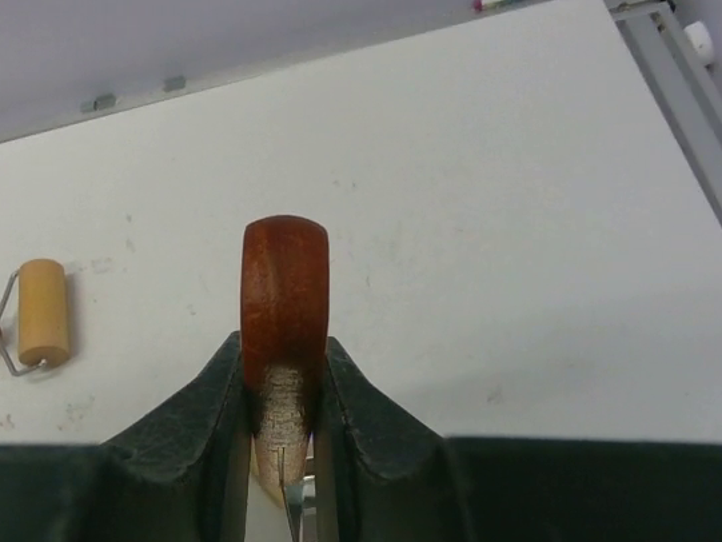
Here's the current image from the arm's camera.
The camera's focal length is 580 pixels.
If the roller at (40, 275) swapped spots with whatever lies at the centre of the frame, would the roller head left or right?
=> Right
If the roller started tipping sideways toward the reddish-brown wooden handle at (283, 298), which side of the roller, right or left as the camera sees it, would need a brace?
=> Right
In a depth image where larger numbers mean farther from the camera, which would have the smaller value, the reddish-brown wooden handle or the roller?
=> The reddish-brown wooden handle
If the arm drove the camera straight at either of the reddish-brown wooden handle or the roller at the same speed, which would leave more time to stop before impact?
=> The roller
